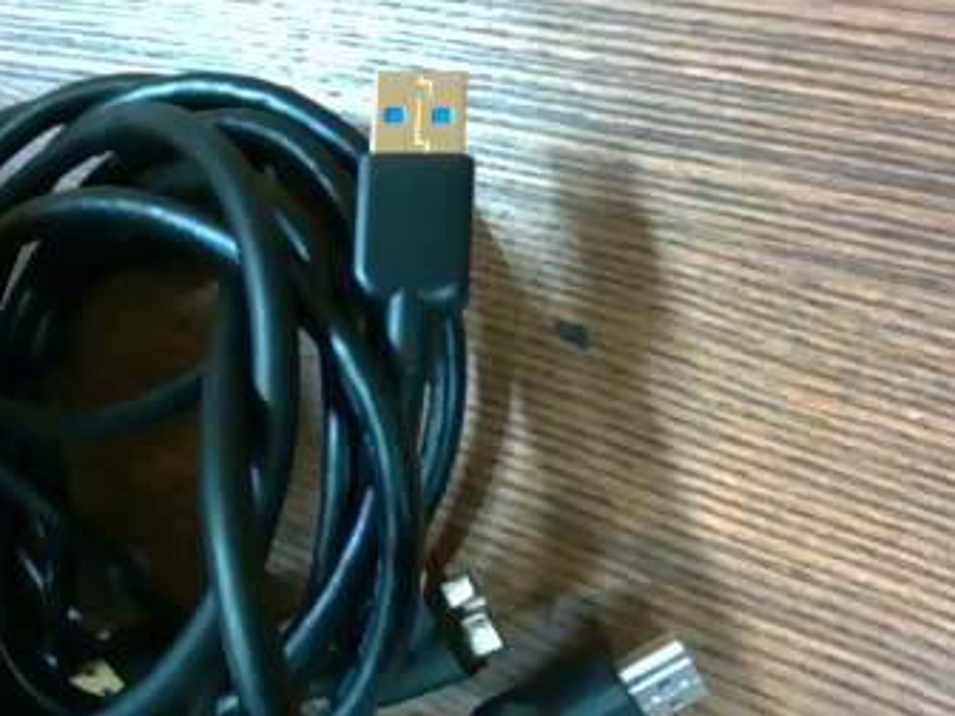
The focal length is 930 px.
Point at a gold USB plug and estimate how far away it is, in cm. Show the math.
Position in the image: (419, 98)
Endpoints: (373, 112), (464, 112)
Apparent size = 464 - 373 = 91 px
Actual size ≈ 1.1 cm
Depth = focal length × actual size / apparent size = 930 × 1.1 / 91 = 11.2 cm
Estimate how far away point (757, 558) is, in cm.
13.0
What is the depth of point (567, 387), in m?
0.142
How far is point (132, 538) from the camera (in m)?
0.180
